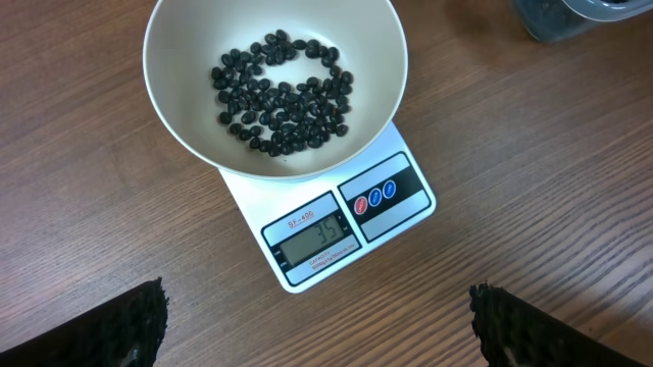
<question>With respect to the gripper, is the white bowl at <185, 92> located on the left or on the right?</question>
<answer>left</answer>
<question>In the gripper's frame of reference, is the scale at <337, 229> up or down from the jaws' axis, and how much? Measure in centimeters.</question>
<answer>down by 8.6 cm</answer>
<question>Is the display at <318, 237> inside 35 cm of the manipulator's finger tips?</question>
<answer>yes</answer>
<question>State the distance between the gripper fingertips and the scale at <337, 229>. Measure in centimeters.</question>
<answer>18.6 cm</answer>
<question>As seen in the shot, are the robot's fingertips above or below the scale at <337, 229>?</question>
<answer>below</answer>
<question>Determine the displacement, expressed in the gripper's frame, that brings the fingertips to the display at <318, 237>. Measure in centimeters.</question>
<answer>left by 0.7 cm, down by 9.0 cm and forward by 16.0 cm</answer>
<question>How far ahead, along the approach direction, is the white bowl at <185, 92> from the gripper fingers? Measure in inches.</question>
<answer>6.9 in</answer>
